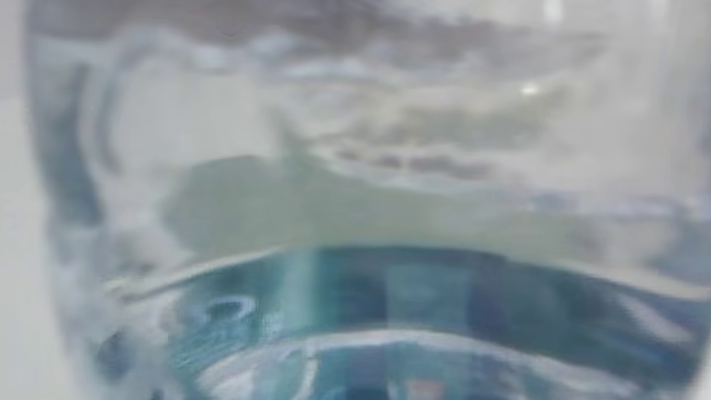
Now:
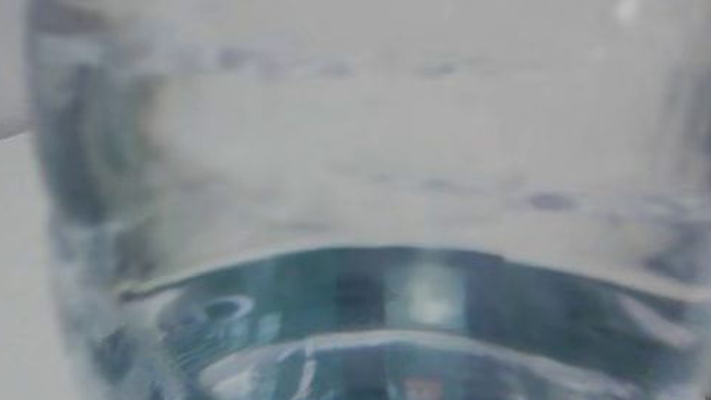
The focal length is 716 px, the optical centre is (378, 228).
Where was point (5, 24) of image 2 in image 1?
out of view
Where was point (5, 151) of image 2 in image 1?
out of view
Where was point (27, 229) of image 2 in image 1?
out of view
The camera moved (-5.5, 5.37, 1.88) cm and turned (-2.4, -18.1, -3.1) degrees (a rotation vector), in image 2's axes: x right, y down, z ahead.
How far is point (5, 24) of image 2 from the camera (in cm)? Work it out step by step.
Match in image 1: out of view, so can't triangulate
Estimated depth ≈ 82.5 cm
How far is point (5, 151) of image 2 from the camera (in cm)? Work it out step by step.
Match in image 1: out of view, so can't triangulate
Estimated depth ≈ 83.5 cm
